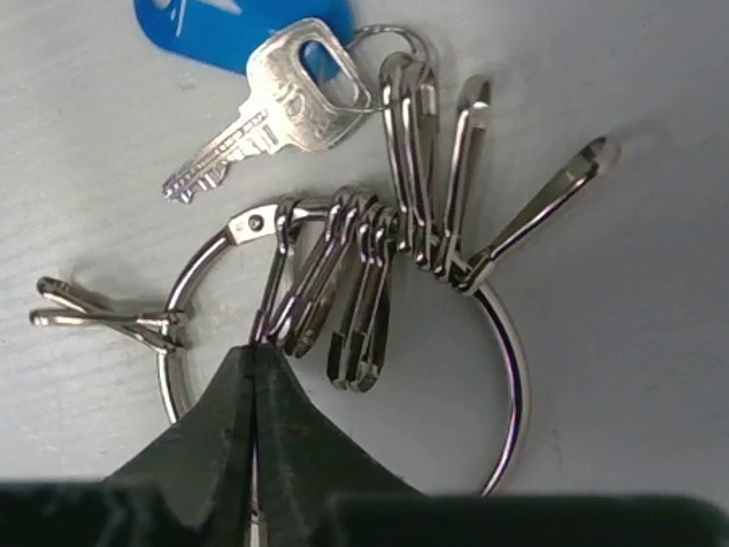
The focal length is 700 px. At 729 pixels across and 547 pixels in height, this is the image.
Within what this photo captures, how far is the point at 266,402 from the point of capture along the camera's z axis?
10.7 cm

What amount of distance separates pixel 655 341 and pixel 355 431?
6.4 cm

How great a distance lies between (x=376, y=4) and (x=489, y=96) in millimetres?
28

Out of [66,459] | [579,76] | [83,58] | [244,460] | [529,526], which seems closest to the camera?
[529,526]

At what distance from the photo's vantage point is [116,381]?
17.1cm

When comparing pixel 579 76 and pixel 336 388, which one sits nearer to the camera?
pixel 579 76

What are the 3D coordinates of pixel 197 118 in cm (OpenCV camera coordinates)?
(-3.7, -3.4, 14.9)

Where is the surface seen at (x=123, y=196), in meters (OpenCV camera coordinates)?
(-0.057, -0.018, 0.158)

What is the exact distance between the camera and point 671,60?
0.418 ft

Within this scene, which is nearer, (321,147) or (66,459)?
(321,147)

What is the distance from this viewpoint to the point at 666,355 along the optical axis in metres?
0.140

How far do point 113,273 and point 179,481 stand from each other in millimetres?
100

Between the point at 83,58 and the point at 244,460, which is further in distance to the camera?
the point at 83,58

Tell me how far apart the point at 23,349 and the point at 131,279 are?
42 mm

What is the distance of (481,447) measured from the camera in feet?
0.502

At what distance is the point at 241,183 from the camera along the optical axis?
150 millimetres

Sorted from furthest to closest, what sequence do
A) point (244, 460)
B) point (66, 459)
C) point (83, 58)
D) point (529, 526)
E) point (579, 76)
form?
point (66, 459), point (83, 58), point (579, 76), point (244, 460), point (529, 526)

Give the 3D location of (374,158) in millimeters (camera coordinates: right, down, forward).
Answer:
(2, -23, 141)

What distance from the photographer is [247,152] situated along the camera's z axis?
0.479ft

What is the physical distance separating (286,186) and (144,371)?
0.202 feet

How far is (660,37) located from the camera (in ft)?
0.417

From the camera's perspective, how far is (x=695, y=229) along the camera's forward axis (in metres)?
0.133

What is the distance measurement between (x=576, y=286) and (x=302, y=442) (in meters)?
0.072
